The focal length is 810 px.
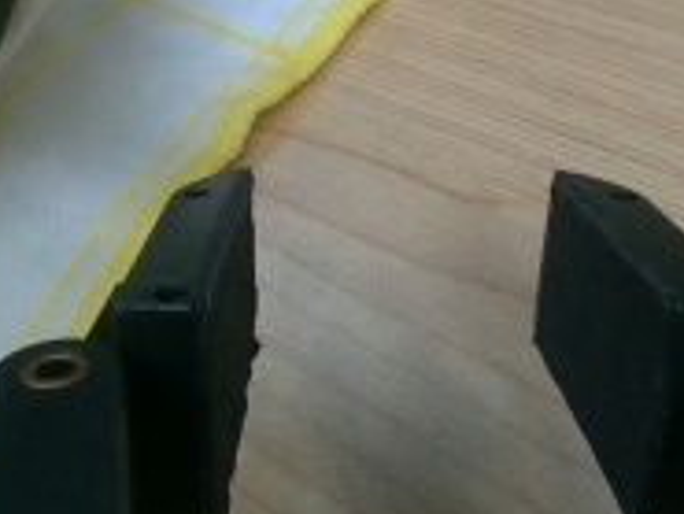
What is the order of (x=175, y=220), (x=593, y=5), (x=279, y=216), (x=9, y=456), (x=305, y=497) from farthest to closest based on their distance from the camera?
1. (x=593, y=5)
2. (x=279, y=216)
3. (x=305, y=497)
4. (x=175, y=220)
5. (x=9, y=456)

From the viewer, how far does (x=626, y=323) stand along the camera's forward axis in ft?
0.241

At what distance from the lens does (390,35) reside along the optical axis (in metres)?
0.162

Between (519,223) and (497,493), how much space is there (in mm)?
46

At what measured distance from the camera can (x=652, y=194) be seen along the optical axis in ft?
0.460

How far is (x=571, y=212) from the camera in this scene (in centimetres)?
8.4

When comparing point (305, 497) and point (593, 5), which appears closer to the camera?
point (305, 497)

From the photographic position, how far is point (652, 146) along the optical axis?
14.6cm

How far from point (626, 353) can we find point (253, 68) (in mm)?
104

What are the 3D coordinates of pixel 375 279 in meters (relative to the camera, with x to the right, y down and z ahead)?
(0.005, 0.003, 0.133)

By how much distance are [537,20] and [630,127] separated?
3.1 cm

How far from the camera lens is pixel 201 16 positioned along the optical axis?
0.165 m

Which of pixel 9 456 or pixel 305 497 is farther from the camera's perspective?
pixel 305 497

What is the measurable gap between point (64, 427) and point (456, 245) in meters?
0.086

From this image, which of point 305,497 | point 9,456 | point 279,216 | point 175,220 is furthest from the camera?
point 279,216

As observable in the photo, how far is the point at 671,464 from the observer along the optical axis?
71 millimetres

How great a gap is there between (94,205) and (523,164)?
0.251 feet

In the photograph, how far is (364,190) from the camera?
14.3cm

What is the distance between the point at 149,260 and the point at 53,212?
7.0cm

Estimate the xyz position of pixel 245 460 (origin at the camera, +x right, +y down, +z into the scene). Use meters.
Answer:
(-0.014, 0.030, 0.119)

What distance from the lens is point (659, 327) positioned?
0.225ft

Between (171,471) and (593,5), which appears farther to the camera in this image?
(593,5)

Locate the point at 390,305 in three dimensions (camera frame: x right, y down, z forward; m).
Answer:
(0.008, 0.008, 0.131)
